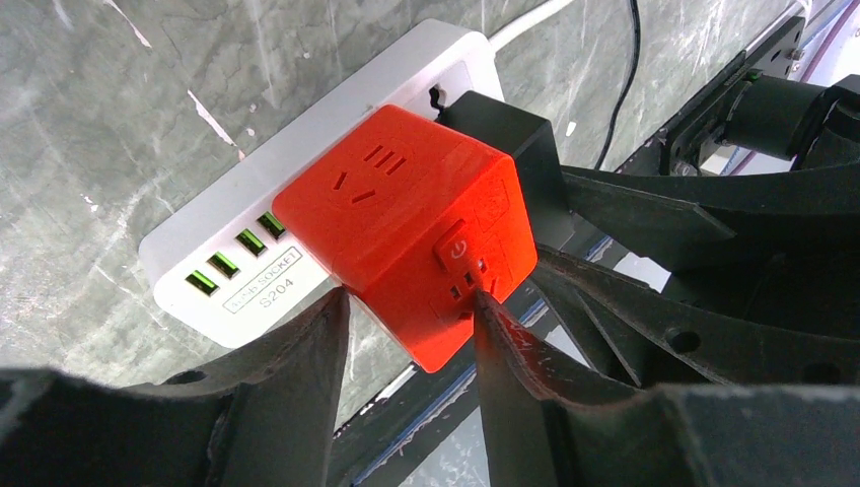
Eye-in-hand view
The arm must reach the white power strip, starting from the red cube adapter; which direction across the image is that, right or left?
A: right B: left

B

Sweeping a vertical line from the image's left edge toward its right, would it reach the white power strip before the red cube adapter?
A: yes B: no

A

